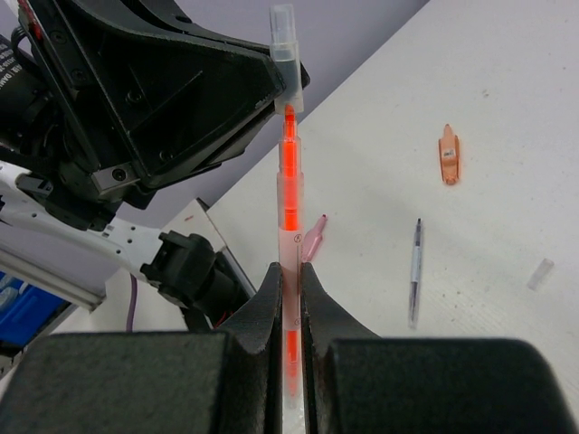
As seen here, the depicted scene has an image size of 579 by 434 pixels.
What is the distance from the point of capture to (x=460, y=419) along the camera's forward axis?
1.18 inches

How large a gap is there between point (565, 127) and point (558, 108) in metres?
0.04

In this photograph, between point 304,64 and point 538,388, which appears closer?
point 538,388

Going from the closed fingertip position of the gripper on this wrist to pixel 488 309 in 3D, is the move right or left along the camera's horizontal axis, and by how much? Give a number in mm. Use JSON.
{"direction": "right", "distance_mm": 200}

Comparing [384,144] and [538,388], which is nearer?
[538,388]

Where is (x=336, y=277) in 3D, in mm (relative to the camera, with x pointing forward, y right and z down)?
(483, 55, 74)

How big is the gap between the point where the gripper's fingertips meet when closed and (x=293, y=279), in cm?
1.2

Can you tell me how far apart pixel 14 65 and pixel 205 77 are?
0.489 feet

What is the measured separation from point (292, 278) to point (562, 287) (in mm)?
334

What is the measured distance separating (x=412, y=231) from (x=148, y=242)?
0.34 metres

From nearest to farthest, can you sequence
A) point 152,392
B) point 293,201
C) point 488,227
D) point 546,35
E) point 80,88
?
point 152,392, point 293,201, point 80,88, point 488,227, point 546,35

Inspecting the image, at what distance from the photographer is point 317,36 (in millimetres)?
725

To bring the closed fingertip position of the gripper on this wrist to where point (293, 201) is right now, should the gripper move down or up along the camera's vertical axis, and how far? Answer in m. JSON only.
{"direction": "up", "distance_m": 0.026}

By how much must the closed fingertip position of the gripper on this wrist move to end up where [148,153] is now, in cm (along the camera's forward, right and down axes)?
(0.7, -6.4, -4.8)

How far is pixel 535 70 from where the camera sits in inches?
20.07

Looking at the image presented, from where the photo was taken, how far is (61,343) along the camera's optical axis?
1.37 inches

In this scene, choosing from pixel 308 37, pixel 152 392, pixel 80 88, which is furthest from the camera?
pixel 308 37

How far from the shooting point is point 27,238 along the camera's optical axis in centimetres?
63.5

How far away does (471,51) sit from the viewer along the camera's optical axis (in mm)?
603

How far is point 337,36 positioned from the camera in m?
0.74

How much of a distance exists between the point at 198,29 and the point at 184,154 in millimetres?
59

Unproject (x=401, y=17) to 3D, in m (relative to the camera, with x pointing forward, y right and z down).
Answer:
(0.797, 0.237, -0.464)

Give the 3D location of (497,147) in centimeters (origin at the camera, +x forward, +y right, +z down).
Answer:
(47.0, 26.7, -10.0)

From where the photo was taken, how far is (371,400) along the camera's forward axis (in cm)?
3.1

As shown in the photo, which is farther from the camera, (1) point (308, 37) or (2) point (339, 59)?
(2) point (339, 59)

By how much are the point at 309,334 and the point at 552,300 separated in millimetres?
359

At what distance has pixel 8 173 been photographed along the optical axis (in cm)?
30.4
